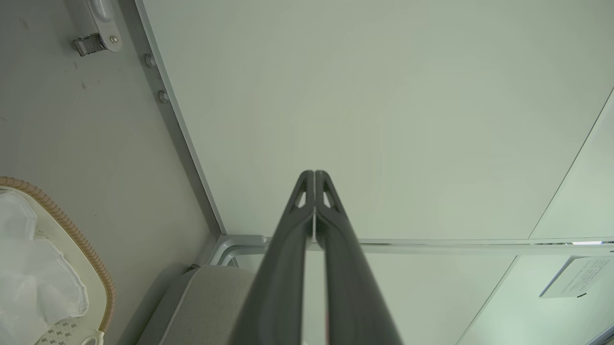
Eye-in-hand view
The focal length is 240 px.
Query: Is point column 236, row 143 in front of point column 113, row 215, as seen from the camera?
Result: No
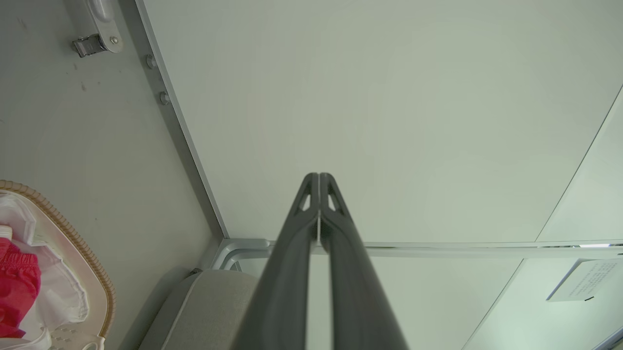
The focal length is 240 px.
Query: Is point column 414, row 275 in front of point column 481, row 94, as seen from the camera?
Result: No
